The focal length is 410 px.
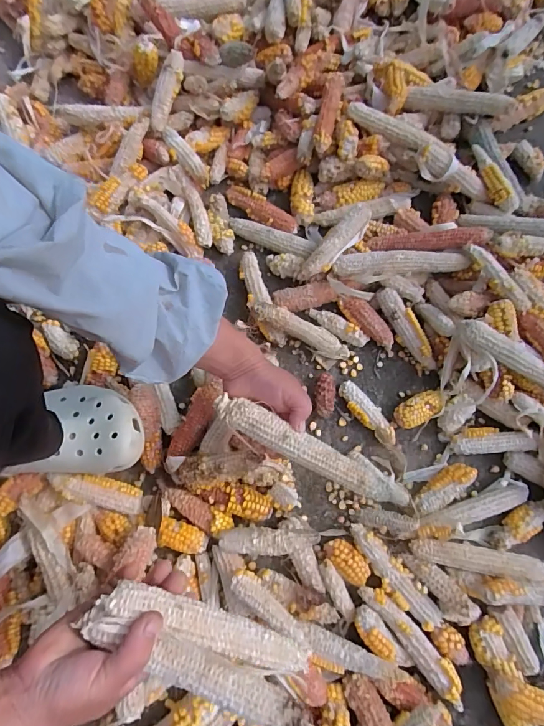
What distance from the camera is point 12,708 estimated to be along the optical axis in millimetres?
276

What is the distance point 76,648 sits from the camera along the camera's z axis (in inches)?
12.26

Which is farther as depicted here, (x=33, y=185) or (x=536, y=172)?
(x=536, y=172)

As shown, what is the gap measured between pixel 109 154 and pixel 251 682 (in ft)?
2.336

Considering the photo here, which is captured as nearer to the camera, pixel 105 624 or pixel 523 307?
pixel 105 624

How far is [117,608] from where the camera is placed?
0.312 metres

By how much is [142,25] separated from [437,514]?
0.853 meters

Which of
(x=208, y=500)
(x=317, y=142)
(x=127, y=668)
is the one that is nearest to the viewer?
(x=127, y=668)

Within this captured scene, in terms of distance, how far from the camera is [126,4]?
2.206 feet

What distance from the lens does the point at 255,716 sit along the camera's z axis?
1.007ft

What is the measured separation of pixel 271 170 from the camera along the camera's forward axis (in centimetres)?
61.9

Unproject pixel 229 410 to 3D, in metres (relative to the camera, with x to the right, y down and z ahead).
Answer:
(-0.044, 0.049, 0.426)

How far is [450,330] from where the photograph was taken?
0.575 m

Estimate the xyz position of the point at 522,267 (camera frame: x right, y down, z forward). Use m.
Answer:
(0.369, -0.141, 0.598)

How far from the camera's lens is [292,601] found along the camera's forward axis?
50.0 cm

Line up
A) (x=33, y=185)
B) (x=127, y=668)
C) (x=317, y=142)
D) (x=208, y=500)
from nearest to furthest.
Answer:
1. (x=33, y=185)
2. (x=127, y=668)
3. (x=208, y=500)
4. (x=317, y=142)

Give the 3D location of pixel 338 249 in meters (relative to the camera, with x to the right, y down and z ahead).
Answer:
(0.097, -0.166, 0.594)

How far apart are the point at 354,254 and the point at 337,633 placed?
0.515 meters

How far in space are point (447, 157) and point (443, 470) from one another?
461mm

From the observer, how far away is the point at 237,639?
32.8 centimetres

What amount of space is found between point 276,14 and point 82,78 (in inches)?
13.38

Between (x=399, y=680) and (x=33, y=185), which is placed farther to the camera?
(x=399, y=680)

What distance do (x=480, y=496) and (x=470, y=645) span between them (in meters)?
0.183
